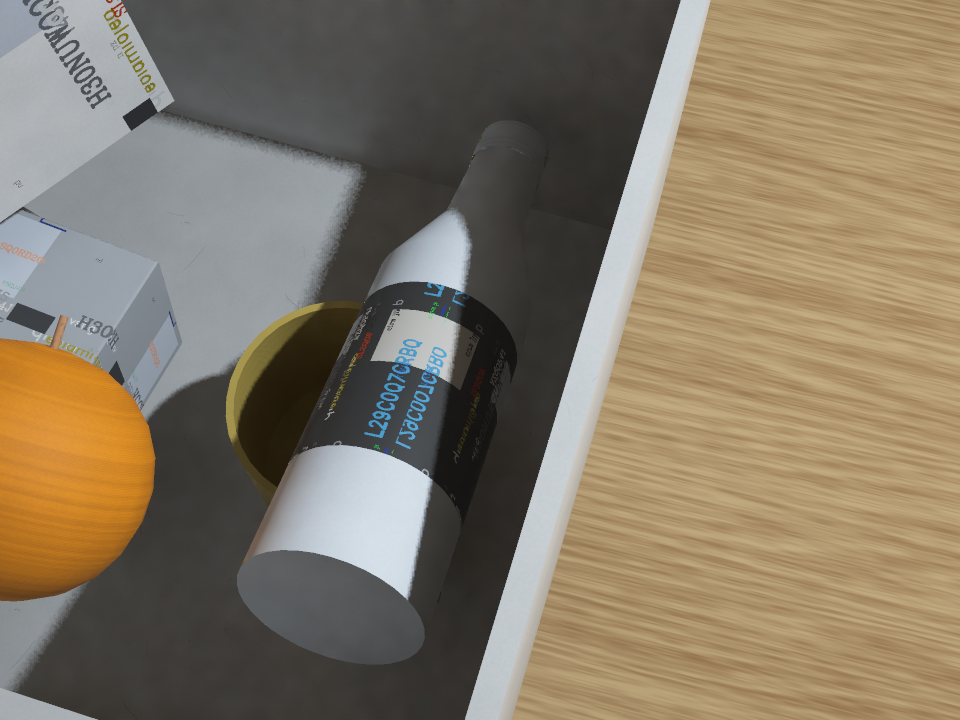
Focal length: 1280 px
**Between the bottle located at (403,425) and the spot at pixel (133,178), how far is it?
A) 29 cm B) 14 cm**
A

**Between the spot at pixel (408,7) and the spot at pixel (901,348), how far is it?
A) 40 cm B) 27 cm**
B

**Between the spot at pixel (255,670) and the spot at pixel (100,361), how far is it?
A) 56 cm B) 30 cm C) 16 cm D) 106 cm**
C

